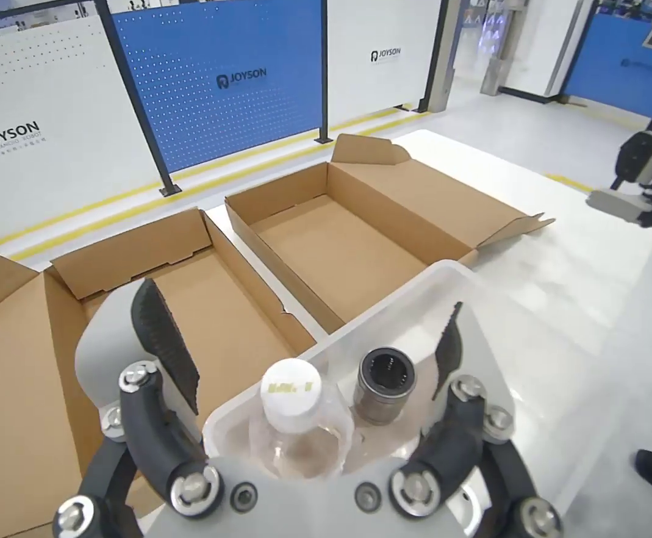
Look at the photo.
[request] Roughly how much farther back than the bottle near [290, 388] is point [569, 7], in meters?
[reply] 2.913 m.
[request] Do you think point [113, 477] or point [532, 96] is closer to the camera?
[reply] Point [113, 477].
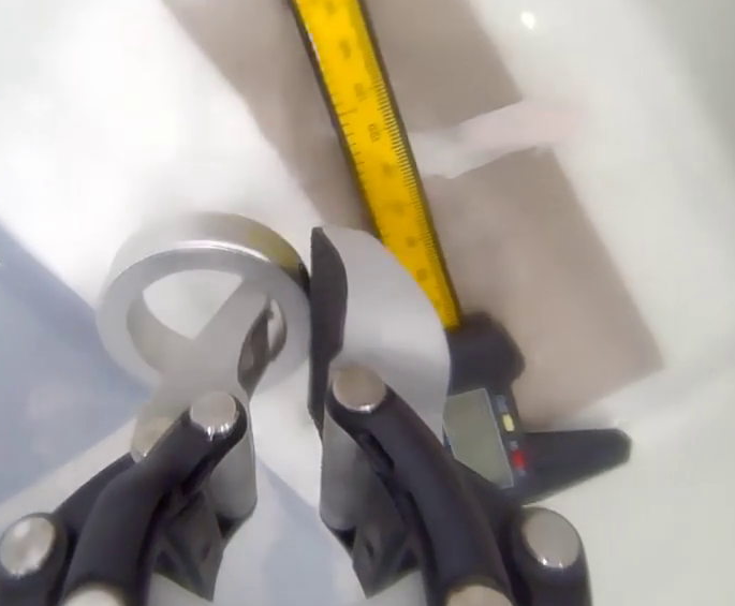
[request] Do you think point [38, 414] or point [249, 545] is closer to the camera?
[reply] Point [38, 414].
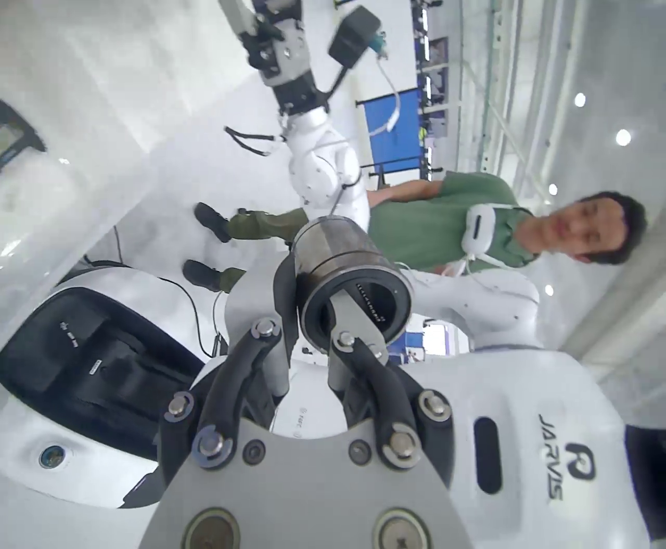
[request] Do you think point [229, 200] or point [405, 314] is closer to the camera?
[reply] Point [405, 314].
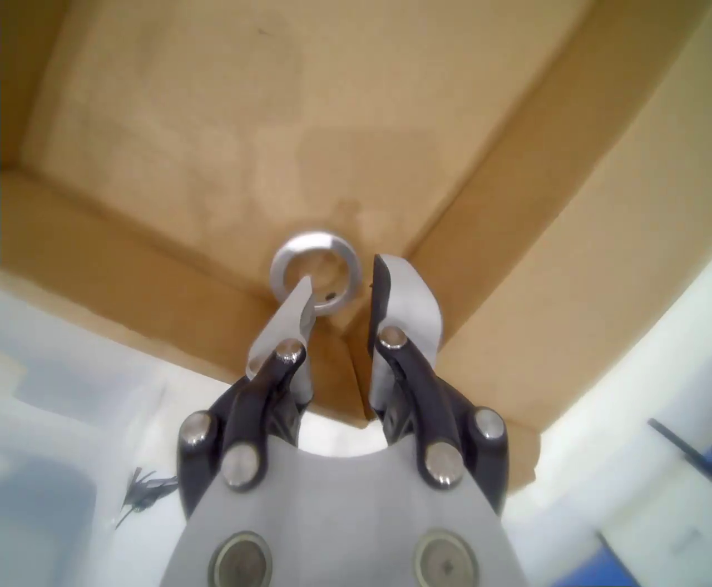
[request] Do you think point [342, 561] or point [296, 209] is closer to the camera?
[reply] Point [342, 561].
